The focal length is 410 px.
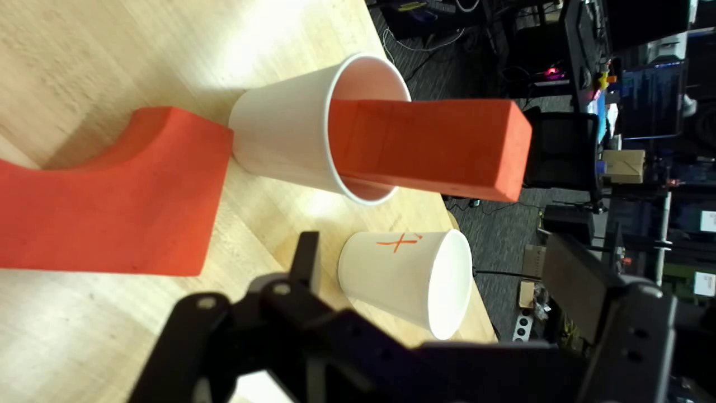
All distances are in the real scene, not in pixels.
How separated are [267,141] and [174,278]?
94 mm

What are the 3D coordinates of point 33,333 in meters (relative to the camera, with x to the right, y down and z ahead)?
(-0.143, 0.058, 0.181)

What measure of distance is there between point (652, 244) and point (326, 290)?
554.4cm

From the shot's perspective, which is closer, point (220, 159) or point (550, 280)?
point (550, 280)

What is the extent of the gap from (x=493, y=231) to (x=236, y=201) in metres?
4.421

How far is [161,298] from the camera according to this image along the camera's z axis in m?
0.226

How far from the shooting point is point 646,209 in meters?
4.716

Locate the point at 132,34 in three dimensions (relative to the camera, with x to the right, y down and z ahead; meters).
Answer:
(-0.111, -0.082, 0.202)

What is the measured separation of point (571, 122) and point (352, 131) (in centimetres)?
271.5

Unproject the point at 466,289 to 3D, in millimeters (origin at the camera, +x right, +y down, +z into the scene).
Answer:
(89, 72, 339)

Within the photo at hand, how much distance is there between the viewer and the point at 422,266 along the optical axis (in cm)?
29.1

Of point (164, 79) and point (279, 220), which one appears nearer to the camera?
point (164, 79)

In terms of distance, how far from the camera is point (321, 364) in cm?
9.2

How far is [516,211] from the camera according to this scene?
4819 millimetres

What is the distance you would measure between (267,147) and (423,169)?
0.091 metres

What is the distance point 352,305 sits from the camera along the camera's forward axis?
0.363m

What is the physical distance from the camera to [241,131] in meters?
0.242

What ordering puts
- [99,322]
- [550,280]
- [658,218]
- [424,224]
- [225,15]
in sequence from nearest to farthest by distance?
1. [550,280]
2. [99,322]
3. [225,15]
4. [424,224]
5. [658,218]

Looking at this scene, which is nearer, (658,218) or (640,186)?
(640,186)

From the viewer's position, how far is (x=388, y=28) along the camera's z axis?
2.415 m

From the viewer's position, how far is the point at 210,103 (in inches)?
9.42

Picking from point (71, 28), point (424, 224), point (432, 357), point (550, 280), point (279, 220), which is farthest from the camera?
point (424, 224)

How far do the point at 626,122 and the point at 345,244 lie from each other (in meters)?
3.321
